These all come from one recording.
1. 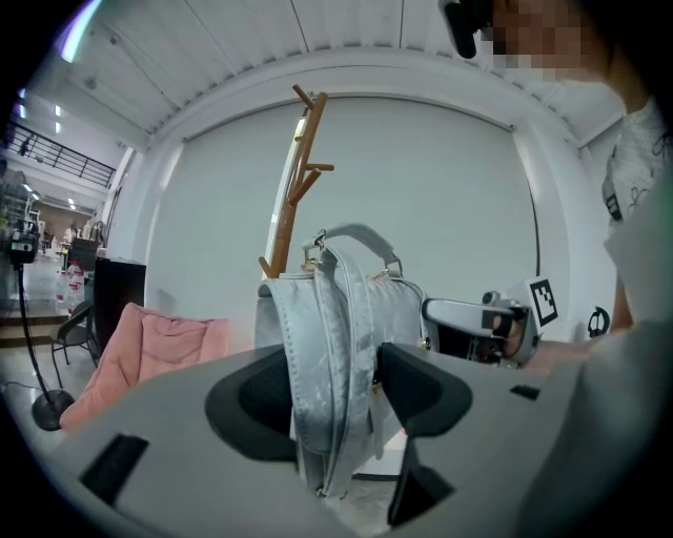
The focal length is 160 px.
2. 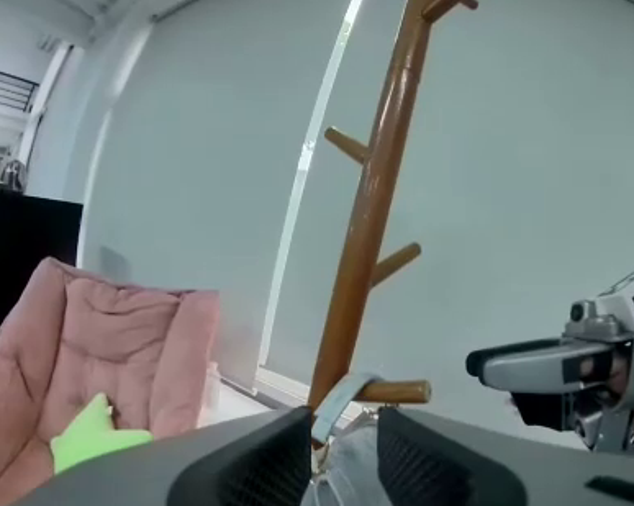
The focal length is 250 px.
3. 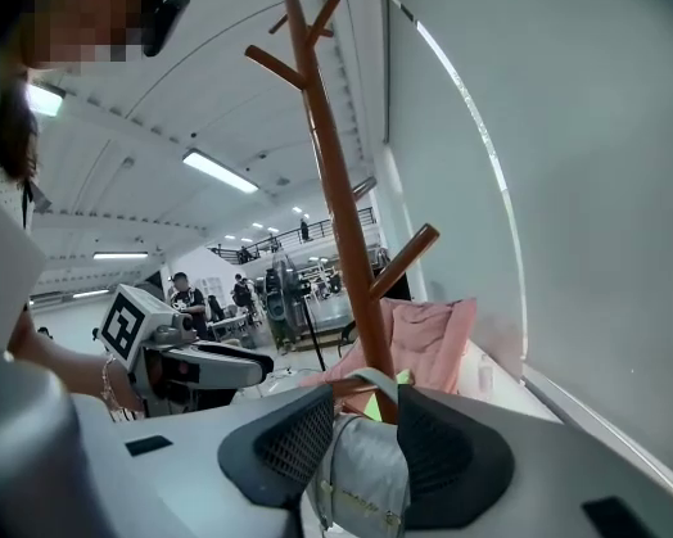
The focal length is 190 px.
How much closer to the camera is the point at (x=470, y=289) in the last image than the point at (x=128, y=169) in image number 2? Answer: 394 mm.
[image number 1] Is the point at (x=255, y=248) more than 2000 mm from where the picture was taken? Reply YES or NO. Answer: NO.
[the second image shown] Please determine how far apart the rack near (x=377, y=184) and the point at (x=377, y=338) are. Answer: 551 mm.
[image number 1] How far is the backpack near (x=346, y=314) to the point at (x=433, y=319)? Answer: 96 mm.
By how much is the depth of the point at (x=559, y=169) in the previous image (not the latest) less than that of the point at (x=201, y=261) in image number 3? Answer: 4107 mm.
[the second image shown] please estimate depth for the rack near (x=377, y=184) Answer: 201 mm.
